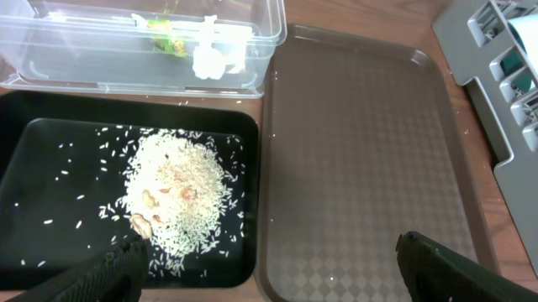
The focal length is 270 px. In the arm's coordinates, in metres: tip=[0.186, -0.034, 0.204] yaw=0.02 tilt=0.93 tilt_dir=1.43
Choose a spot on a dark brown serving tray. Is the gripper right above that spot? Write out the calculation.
Dark brown serving tray: pixel (366, 180)
Going straight down, the gripper lands at: (226, 271)
Offset right in the image ≈ 0.174 m
Offset up in the image ≈ 0.112 m
Image right, in the arm's axes = (cos(yaw), sin(yaw)) = (cos(0.02), sin(0.02)) = (1.000, 0.020)
Image up, in the arm's axes = (-sin(yaw), cos(yaw)) = (-0.020, 1.000)
Move = offset right · image right + offset up · image up = 0.174 · (1.000, 0.020) + 0.112 · (-0.020, 1.000) = (0.172, 0.115) m
Target = tip + move = (0.186, -0.034) + (0.172, 0.115) = (0.358, 0.081) m
Distance to move = √(0.172² + 0.115²) = 0.207 m
Lined up (within 0.02 m)? 0.207 ≥ 0.02, so no
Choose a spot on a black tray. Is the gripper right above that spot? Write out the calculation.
Black tray: pixel (47, 120)
Going straight down, the gripper lands at: (226, 271)
Offset right in the image ≈ -0.216 m
Offset up in the image ≈ 0.154 m
Image right, in the arm's axes = (cos(yaw), sin(yaw)) = (cos(0.02), sin(0.02)) = (1.000, 0.020)
Image up, in the arm's axes = (-sin(yaw), cos(yaw)) = (-0.020, 1.000)
Move = offset right · image right + offset up · image up = -0.216 · (1.000, 0.020) + 0.154 · (-0.020, 1.000) = (-0.219, 0.150) m
Target = tip + move = (0.186, -0.034) + (-0.219, 0.150) = (-0.033, 0.116) m
Distance to move = √((-0.219)² + 0.150²) = 0.265 m
Lined up (within 0.02 m)? 0.265 ≥ 0.02, so no
